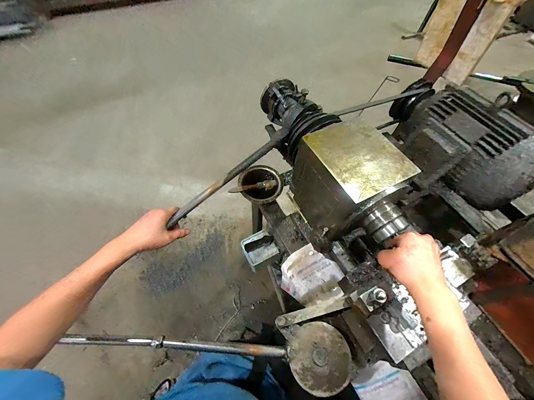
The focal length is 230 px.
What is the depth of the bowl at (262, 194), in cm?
68.0
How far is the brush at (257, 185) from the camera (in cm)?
68.3
